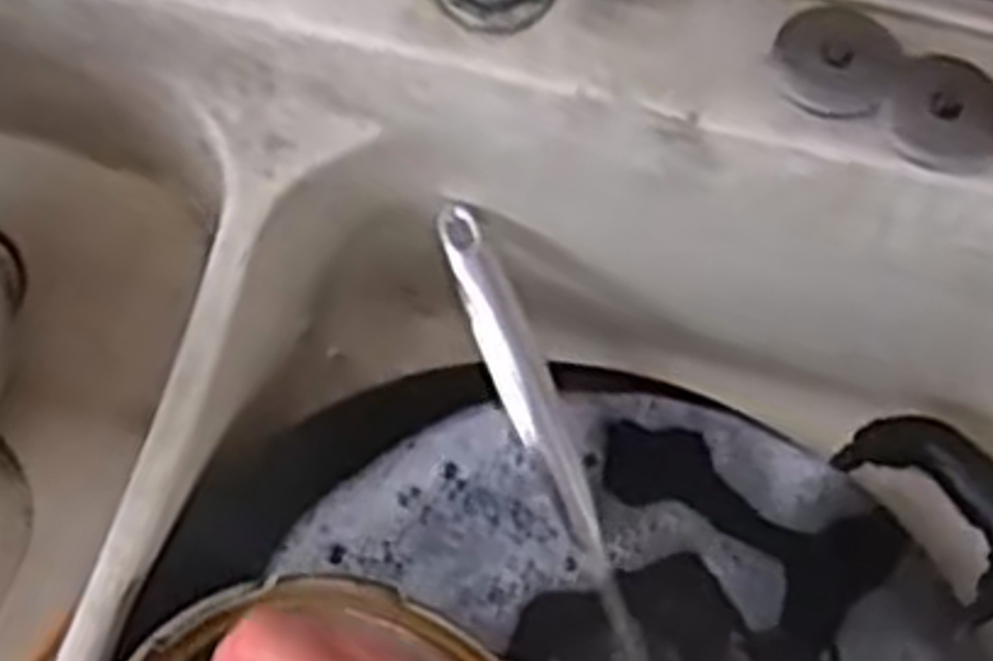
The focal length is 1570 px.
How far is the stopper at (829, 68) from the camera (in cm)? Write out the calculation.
Edge pixels: (771, 61), (903, 61)
Real span: about 4.9 cm
Span in pixels = 903 - 771 = 132 px
Distance from the camera = focal length * real span / span in pixels = 1570 * 4.9 / 132 = 58.3 cm
